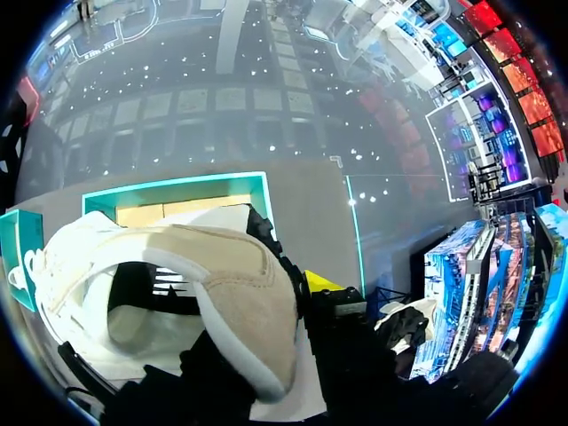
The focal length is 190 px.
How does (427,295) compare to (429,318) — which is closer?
(429,318)

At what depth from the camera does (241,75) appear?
501 mm

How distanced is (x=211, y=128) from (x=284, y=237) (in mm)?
343

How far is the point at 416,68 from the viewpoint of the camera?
98.75 inches

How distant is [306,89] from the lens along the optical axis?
585mm

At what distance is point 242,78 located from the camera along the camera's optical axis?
50.0cm

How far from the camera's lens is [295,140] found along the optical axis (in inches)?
20.49

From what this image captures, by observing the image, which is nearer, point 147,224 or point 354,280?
point 147,224

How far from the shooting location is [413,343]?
90.1 centimetres

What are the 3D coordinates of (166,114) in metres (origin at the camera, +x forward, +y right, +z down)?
(0.399, -0.337, -0.251)

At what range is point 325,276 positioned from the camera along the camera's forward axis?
480mm

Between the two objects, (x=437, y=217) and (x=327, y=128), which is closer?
(x=327, y=128)

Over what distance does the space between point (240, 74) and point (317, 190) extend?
454mm

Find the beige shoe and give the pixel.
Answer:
(231,284)

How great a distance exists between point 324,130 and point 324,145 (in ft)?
0.206

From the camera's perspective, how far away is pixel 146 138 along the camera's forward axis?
372mm

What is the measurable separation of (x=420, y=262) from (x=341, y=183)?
5.857 feet

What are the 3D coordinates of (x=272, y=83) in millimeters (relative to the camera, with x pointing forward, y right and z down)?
(535, -50, -402)
